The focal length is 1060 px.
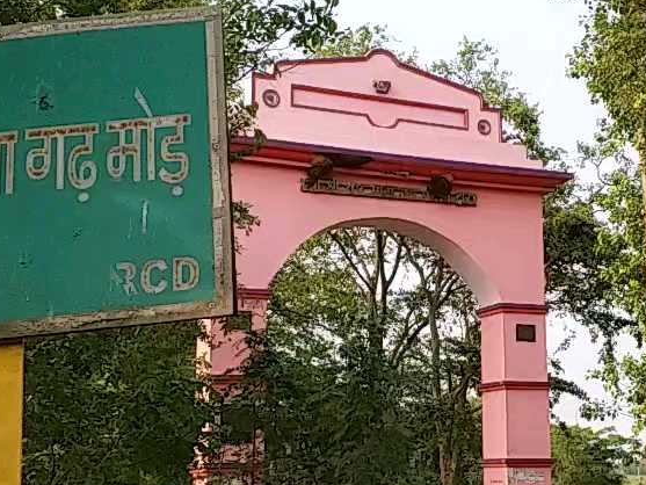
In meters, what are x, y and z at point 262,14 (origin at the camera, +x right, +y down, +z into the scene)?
(-0.39, -1.51, 7.22)

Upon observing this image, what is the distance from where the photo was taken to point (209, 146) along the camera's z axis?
4062mm

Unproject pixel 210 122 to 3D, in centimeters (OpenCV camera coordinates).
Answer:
(-41, -45, 408)

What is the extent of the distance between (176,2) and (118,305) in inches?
181

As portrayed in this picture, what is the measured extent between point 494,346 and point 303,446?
10.8 meters

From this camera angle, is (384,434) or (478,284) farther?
(478,284)

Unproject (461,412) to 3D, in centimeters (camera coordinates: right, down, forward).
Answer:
(351, 434, 2671)

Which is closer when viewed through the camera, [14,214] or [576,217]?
[14,214]

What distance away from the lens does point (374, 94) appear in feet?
55.0

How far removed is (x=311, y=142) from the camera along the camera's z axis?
1607 centimetres

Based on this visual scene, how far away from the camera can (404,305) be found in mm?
26592

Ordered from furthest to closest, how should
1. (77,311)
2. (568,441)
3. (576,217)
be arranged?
(568,441), (576,217), (77,311)

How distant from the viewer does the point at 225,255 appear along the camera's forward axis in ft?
12.9

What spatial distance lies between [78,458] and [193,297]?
8.17ft

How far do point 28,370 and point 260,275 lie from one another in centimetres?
923

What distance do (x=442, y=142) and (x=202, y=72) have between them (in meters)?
13.0

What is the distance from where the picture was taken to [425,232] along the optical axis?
16753 millimetres

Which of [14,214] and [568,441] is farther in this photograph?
[568,441]

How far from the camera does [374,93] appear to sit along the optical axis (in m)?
16.8

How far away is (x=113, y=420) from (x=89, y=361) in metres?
0.40

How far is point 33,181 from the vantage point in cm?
406

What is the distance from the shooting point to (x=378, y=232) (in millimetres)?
26154

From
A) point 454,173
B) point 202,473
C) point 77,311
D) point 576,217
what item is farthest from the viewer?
point 576,217
